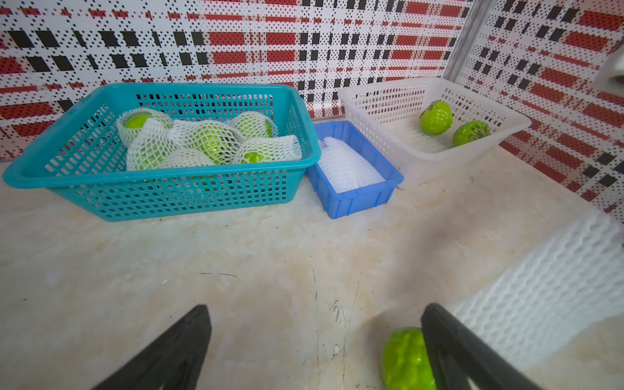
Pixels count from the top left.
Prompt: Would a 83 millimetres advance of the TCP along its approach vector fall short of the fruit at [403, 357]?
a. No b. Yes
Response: a

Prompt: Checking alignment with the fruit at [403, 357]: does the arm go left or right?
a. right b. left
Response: a

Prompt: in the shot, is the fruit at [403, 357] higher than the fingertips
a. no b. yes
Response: a

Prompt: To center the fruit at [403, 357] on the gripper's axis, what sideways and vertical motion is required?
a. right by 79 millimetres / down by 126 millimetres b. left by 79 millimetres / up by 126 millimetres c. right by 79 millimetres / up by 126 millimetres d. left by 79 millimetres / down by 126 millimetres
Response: a

